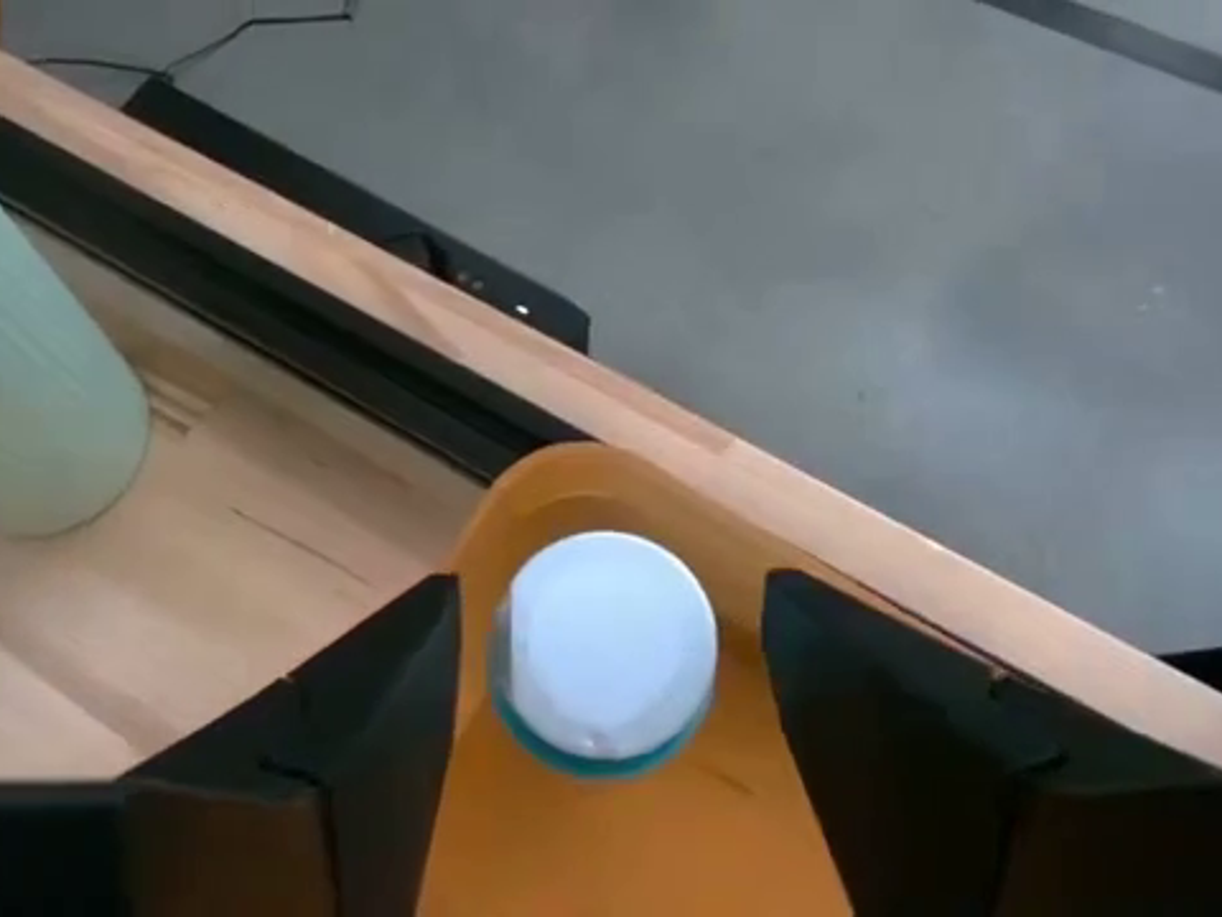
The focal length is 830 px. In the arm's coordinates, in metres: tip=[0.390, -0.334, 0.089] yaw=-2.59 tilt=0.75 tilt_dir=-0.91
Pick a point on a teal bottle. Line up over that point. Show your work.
Teal bottle: at (602, 653)
Spot straight below the gripper: (629, 600)
Offset right in the image ≈ -0.003 m
Offset up in the image ≈ -0.009 m
Image right, in the arm's axes = (cos(yaw), sin(yaw)) = (cos(-2.59), sin(-2.59)) = (-0.852, -0.524)
Image up, in the arm's axes = (-sin(yaw), cos(yaw)) = (0.524, -0.852)
Move = offset right × image right + offset up × image up = -0.003 × (-0.852, -0.524) + (-0.009) × (0.524, -0.852) = (-0.002, 0.009) m
Goal = tip + move = (0.390, -0.334) + (-0.002, 0.009) = (0.388, -0.325) m
Distance to move = √((-0.002)² + 0.009²) = 0.009 m
Lined up already (within 0.02 m)? 0.009 < 0.02, so yes
